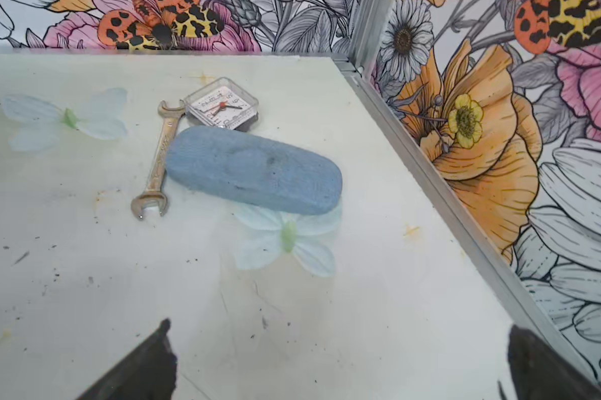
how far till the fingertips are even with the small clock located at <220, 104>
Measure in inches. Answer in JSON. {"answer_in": 11.3}
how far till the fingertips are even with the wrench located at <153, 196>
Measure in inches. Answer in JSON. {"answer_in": 7.3}
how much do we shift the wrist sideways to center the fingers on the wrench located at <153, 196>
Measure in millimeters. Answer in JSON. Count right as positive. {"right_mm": -156}
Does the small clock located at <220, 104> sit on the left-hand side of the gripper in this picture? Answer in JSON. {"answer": true}
